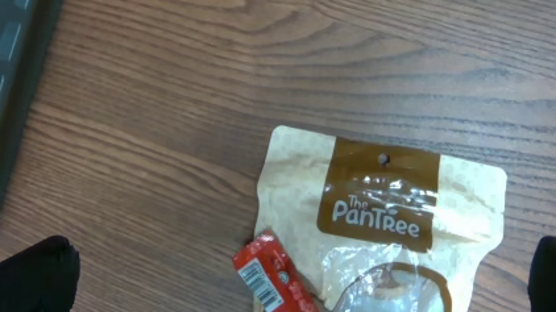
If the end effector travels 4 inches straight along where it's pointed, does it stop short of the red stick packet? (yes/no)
yes
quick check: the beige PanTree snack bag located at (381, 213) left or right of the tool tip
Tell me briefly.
The answer is right.
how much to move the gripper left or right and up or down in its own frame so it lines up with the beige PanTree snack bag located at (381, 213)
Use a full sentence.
It's 2.2 inches right and 4.3 inches down in the gripper's frame.
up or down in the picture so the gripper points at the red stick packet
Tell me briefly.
Move down in the image.
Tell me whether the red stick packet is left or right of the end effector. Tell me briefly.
Left, I think.
